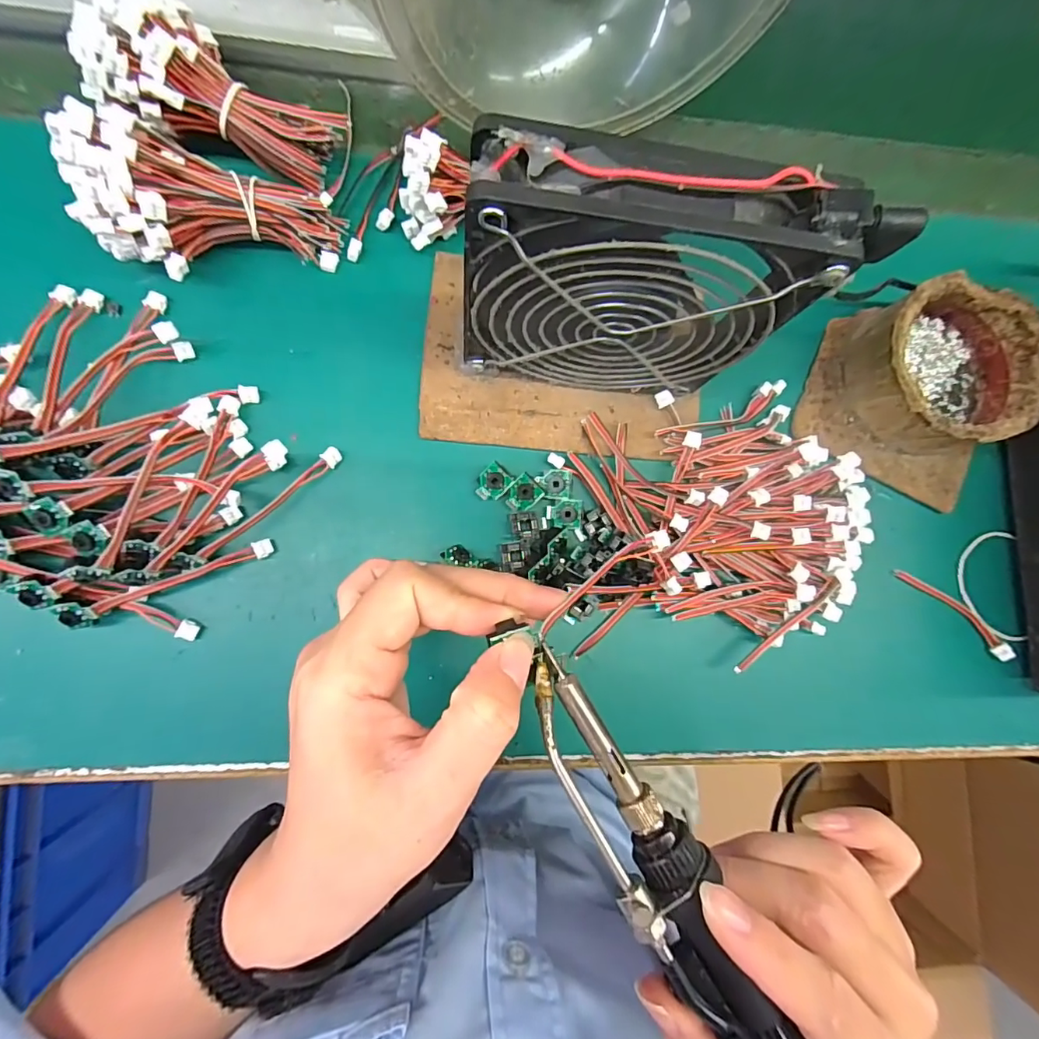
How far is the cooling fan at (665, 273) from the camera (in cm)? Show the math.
Edges: (471, 151), (923, 230)
Physical size: about 18.3 cm
Size in pixels = sqrt((923 - 471)^2 + (230 - 151)^2) = 459 px
Focal length: about 500 px
Depth = focal length * physical size / size in pixels = 500 * 18.3 / 459 = 19.9 cm
